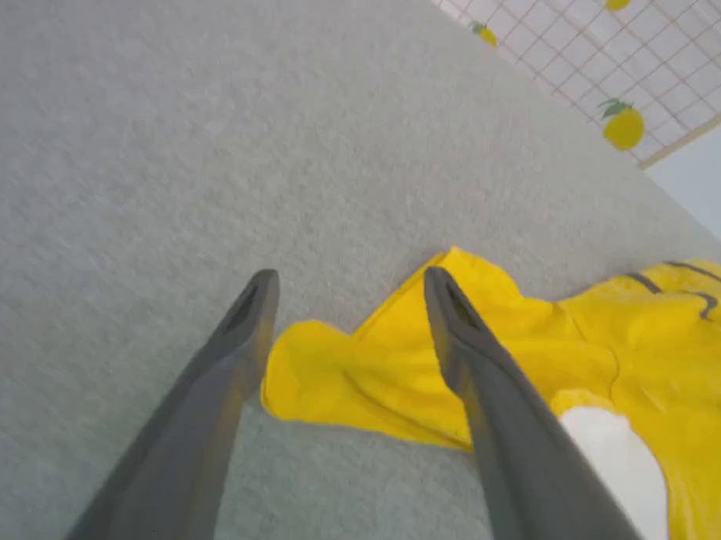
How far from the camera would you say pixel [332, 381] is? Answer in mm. Estimated at 139 millimetres.
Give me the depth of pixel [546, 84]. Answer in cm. I'd estimate 77.7 centimetres.
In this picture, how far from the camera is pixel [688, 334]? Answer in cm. The depth is 18.4 centimetres.
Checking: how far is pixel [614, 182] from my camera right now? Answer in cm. Its depth is about 30.4 centimetres.
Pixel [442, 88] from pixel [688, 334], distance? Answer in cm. ~19.3 centimetres
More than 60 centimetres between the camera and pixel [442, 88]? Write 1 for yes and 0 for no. 0
